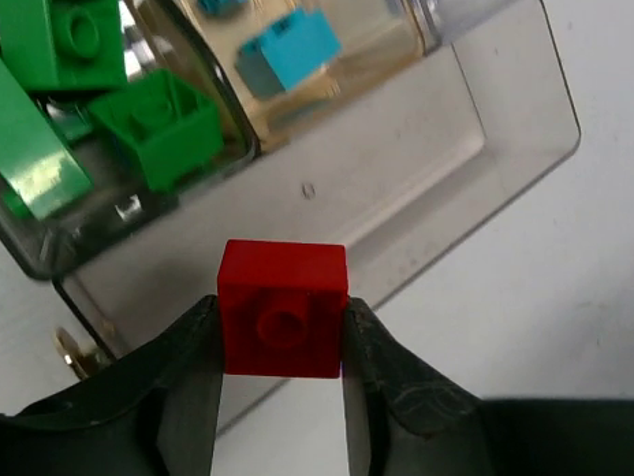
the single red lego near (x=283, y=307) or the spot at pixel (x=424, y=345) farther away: The spot at pixel (x=424, y=345).
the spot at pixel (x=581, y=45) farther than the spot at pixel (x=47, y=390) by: 4.8 in.
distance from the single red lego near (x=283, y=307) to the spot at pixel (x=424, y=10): 5.0 in.
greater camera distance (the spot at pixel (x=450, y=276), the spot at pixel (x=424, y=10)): The spot at pixel (x=450, y=276).
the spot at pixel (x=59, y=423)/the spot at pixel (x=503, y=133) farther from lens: The spot at pixel (x=503, y=133).
